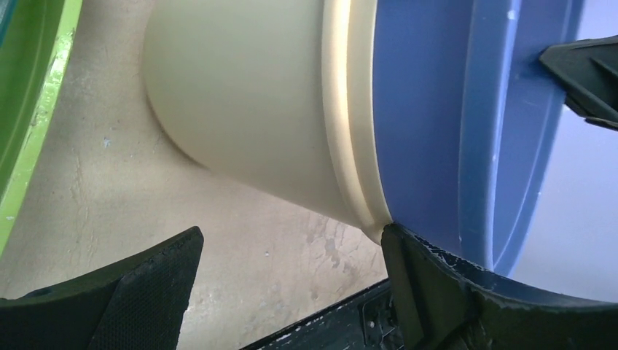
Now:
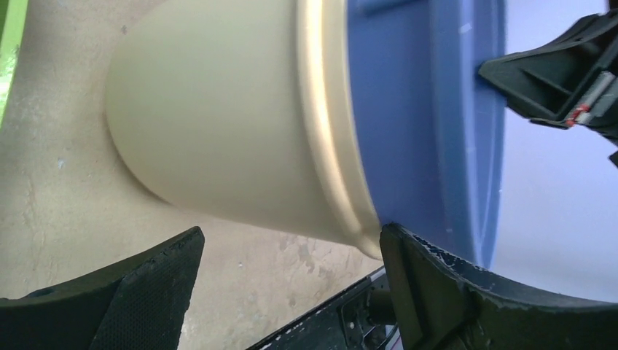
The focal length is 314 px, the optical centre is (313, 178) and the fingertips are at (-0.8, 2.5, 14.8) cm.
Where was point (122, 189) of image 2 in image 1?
[161, 169]
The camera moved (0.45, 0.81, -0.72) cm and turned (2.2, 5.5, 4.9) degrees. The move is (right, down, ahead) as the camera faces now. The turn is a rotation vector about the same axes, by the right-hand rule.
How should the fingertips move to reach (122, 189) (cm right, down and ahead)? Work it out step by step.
Same point in image 1: (161, 169)
Lens distortion: small
Corrected for the turn = (161, 169) rotated by (-2.2, -5.5, -4.9) degrees = (122, 196)
Disparity in y = 196 − 189 = 7 px, too small to triangulate
Depth by eye ≈ 29.4 cm
Right of the camera ≈ -18.1 cm
Down from the camera ≈ 1.1 cm
Offset = (right, down, depth) − fingertips = (-18.1, 1.1, 29.4) − (-0.8, 2.5, 14.8) = (-17.3, -1.4, 14.6) cm
Is that point where the fingertips would close? no
